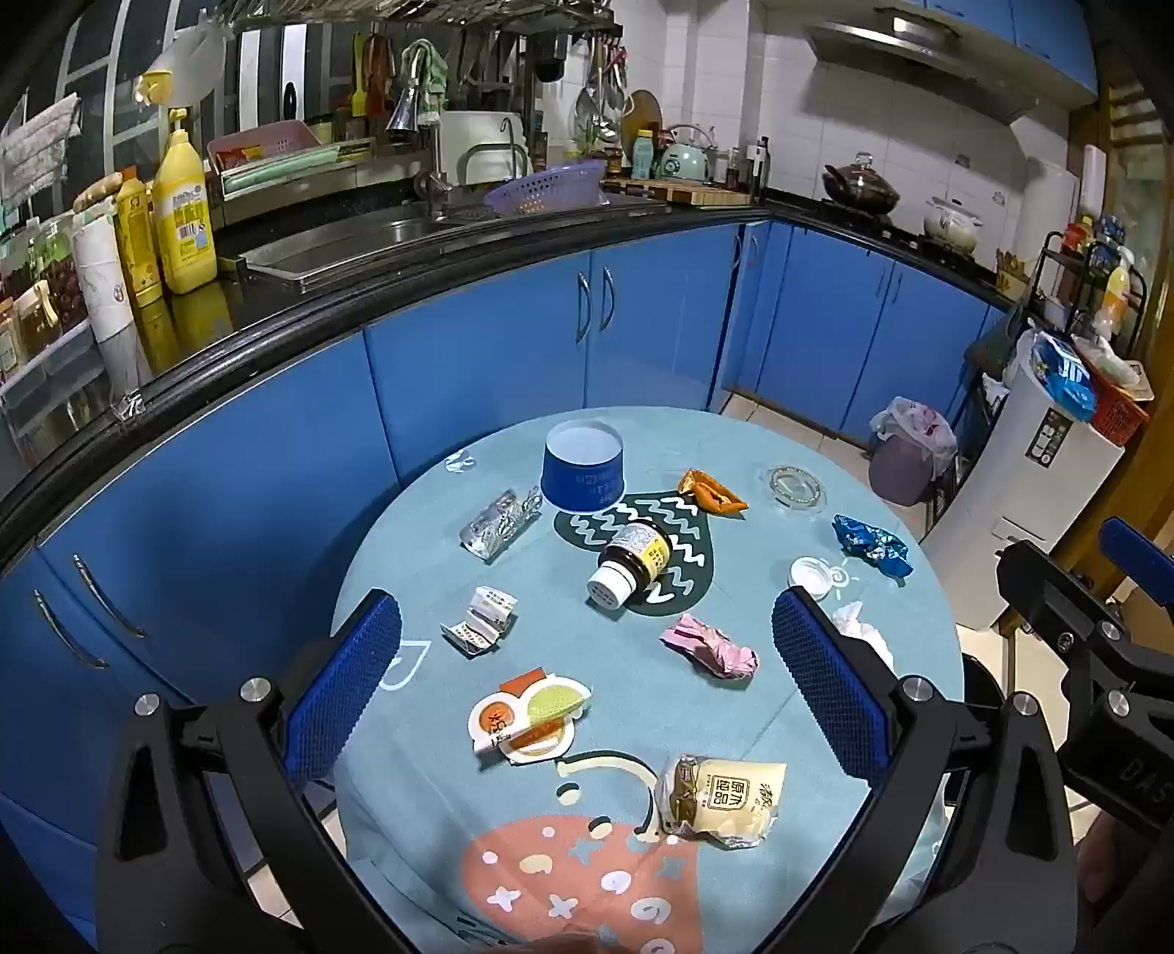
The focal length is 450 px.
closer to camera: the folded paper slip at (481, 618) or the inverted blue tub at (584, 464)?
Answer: The folded paper slip.
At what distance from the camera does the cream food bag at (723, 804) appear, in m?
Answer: ~0.188 m.
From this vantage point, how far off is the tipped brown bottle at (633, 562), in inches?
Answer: ~12.7 in.
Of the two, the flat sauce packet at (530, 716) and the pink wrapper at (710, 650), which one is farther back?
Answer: The pink wrapper.
